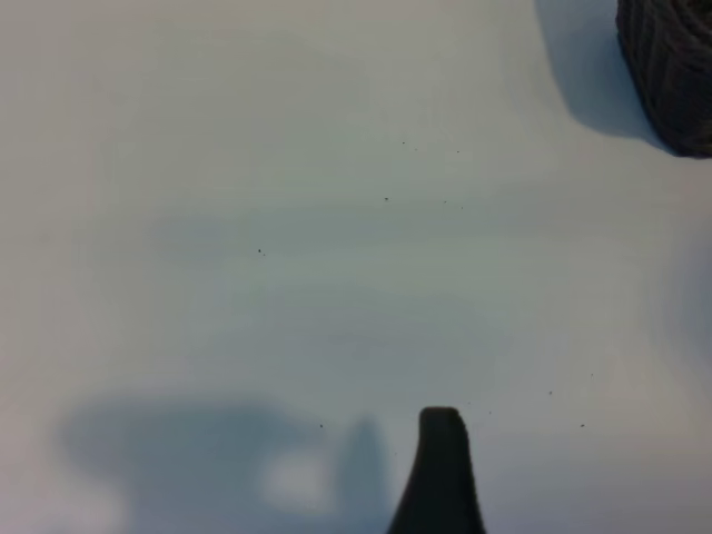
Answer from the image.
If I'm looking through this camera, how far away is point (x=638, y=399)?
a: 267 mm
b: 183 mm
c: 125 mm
a: 267 mm
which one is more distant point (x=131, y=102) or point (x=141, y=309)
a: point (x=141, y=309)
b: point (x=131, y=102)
b: point (x=131, y=102)
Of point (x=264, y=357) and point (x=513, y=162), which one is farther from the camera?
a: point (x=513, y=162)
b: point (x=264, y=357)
a: point (x=513, y=162)
